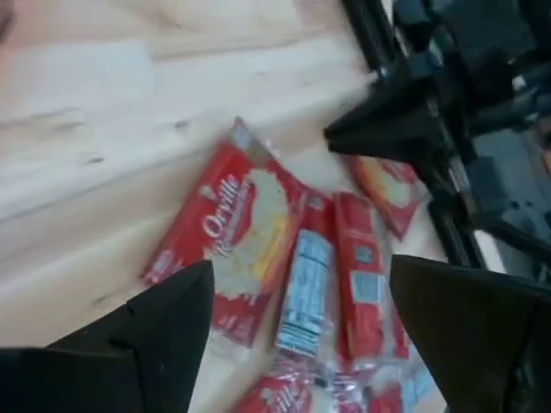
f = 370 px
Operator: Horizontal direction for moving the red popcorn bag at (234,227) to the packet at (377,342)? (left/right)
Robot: Right
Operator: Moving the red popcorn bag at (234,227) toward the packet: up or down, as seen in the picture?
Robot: Down
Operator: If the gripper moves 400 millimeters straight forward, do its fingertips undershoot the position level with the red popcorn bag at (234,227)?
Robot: No
